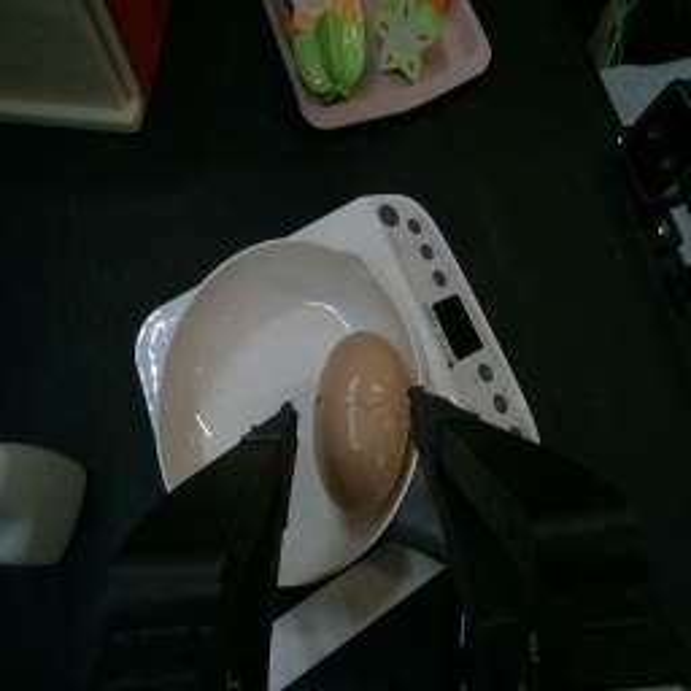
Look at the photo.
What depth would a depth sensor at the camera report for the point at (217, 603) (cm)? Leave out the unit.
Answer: 6.9
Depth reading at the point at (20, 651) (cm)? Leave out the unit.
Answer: 20.6
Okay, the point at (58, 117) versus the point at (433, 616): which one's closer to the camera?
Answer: point at (433, 616)
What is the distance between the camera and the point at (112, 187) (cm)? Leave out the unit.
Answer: 27.9
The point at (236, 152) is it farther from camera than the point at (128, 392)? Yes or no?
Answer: yes
